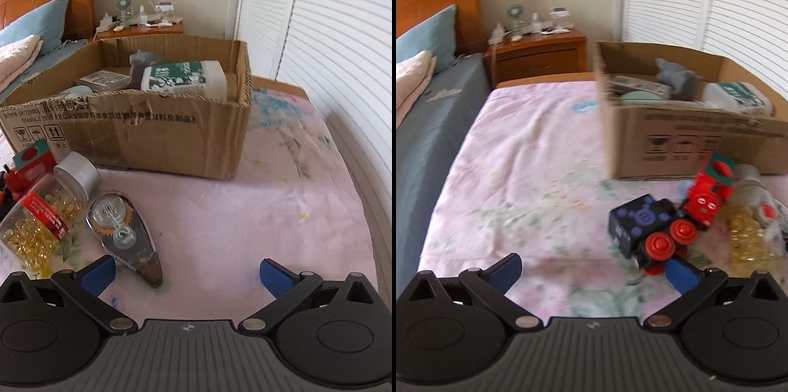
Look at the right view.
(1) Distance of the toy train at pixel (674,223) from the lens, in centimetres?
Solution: About 13.6 centimetres.
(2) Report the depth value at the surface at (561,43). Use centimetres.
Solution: About 85.5 centimetres.
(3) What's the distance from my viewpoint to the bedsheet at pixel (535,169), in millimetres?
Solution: About 214 millimetres.
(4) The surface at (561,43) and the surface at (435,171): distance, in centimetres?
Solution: About 82.1 centimetres.
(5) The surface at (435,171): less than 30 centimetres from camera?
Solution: No.
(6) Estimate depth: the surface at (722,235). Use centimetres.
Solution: About 16.5 centimetres.
